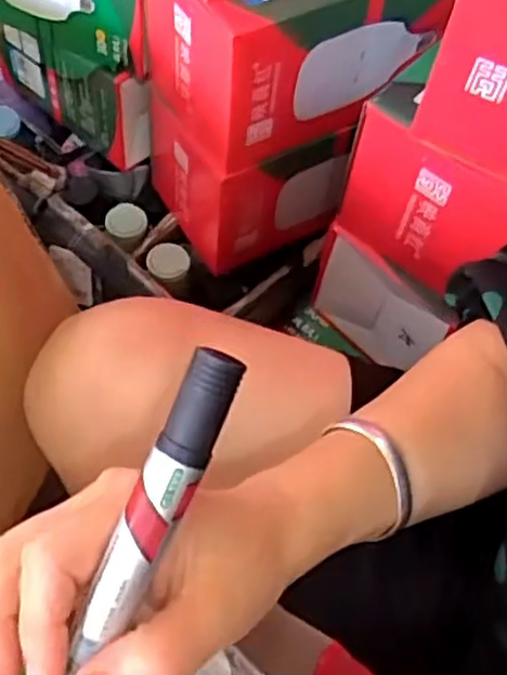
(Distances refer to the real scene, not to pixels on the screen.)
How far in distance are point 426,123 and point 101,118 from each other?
318mm

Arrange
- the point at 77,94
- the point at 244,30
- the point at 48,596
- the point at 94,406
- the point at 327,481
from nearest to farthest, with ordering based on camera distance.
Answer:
the point at 48,596 → the point at 327,481 → the point at 94,406 → the point at 244,30 → the point at 77,94

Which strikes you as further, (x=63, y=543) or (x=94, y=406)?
(x=94, y=406)

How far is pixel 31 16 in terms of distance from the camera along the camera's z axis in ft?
1.996

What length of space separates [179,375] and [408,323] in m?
0.257

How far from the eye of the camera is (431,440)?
35.8cm

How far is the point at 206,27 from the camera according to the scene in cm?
46.9

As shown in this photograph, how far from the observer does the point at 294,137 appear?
22.35 inches

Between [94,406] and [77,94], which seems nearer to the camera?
[94,406]

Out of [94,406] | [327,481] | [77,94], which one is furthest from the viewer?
[77,94]

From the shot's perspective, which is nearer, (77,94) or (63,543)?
(63,543)

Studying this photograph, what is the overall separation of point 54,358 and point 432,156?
26.7cm

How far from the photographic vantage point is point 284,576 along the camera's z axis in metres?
0.304

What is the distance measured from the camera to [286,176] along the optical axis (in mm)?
605

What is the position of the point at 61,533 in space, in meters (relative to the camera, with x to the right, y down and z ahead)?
(-0.064, 0.064, 0.254)

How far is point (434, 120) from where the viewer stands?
0.453 metres

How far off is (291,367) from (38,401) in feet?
0.484

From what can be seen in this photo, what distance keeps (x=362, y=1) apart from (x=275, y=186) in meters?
0.167

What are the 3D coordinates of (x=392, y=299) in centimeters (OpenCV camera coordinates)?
(11.0, -3.2, 60.1)

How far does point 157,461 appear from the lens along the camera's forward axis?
245 millimetres

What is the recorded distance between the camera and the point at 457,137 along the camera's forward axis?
17.91 inches

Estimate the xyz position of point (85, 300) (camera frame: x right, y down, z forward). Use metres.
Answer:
(-0.168, -0.039, 0.736)

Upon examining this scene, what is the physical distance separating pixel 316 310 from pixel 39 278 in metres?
0.282
